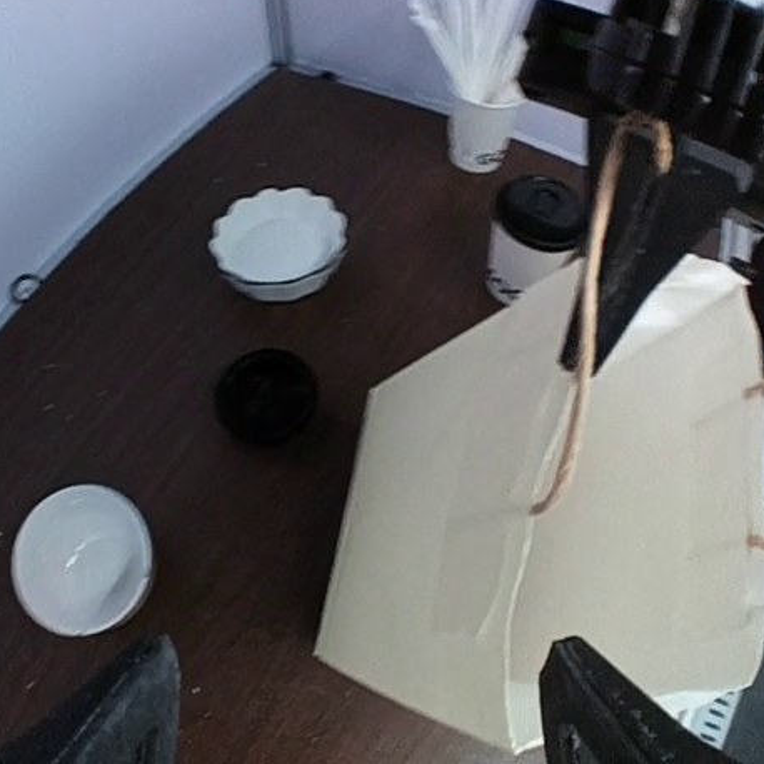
the round black lid at (x=537, y=209) lateral side ... Right.
viewer distance to the round black lid at (x=537, y=209) ... 45.1 centimetres.
